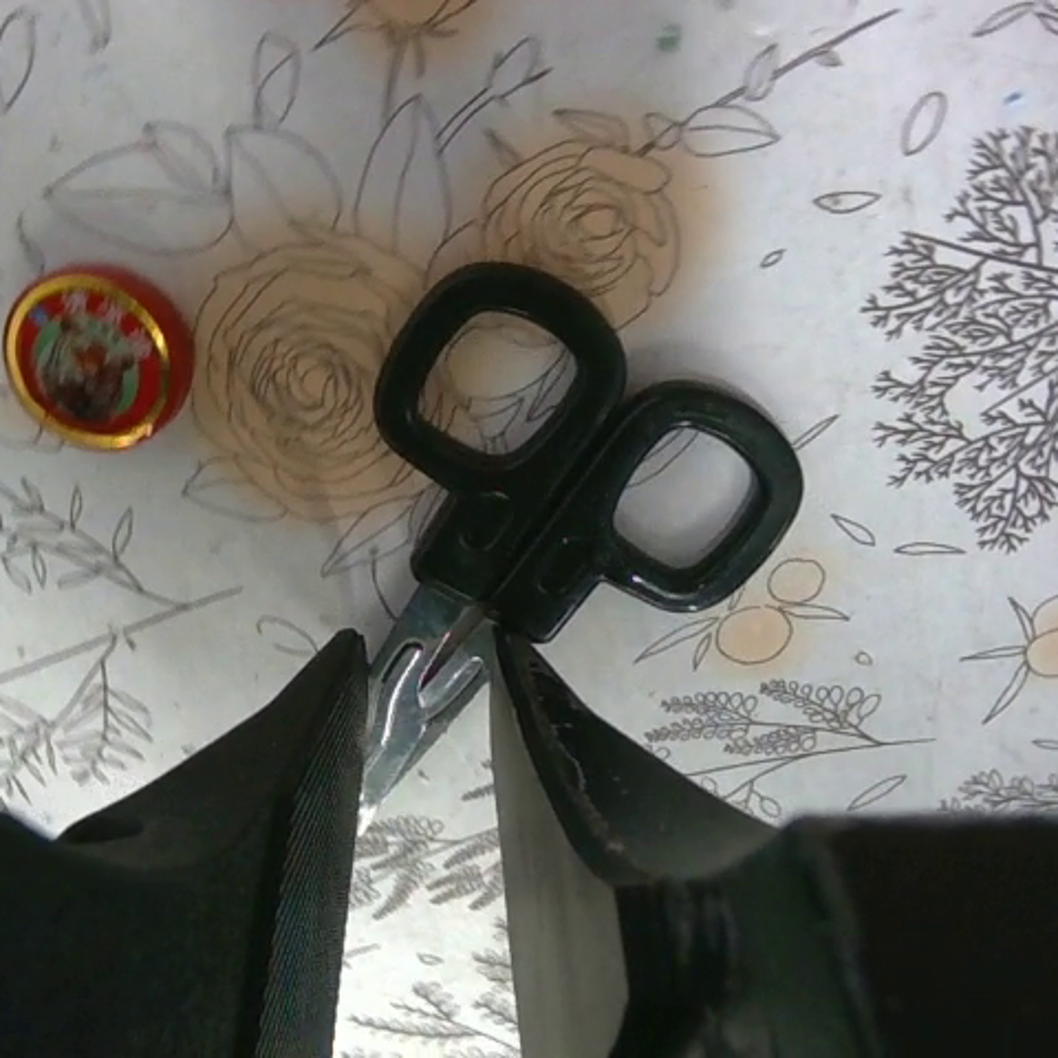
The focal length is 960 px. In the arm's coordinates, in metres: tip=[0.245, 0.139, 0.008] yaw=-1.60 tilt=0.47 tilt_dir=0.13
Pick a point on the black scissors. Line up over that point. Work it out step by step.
Black scissors: at (519, 549)
Spot straight below the gripper: (430, 649)
Offset right in the picture ≈ 0.013 m
Offset up in the picture ≈ 0.017 m
Picture right, in the arm's axes = (cos(yaw), sin(yaw)) = (cos(-1.60), sin(-1.60)) = (-0.029, -1.000)
Picture up, in the arm's axes = (-sin(yaw), cos(yaw)) = (1.000, -0.029)
Move = offset right * picture right + offset up * picture up = 0.013 * (-0.029, -1.000) + 0.017 * (1.000, -0.029) = (0.017, -0.013) m
Goal = tip + move = (0.245, 0.139) + (0.017, -0.013) = (0.262, 0.126) m
Length of the move = sqrt(0.017^2 + (-0.013)^2) = 0.021 m
Lined up already (within 0.02 m)? 0.021 >= 0.02, so no
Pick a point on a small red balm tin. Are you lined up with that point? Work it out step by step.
Small red balm tin: at (98, 336)
Spot straight below the gripper: (430, 649)
Offset right in the picture ≈ -0.045 m
Offset up in the picture ≈ 0.050 m
Picture right, in the arm's axes = (cos(yaw), sin(yaw)) = (cos(-1.60), sin(-1.60)) = (-0.029, -1.000)
Picture up, in the arm's axes = (-sin(yaw), cos(yaw)) = (1.000, -0.029)
Move = offset right * picture right + offset up * picture up = -0.045 * (-0.029, -1.000) + 0.050 * (1.000, -0.029) = (0.051, 0.044) m
Goal = tip + move = (0.245, 0.139) + (0.051, 0.044) = (0.296, 0.183) m
Length of the move = sqrt(0.051^2 + 0.044^2) = 0.067 m
Lined up (within 0.02 m)? 0.067 >= 0.02, so no
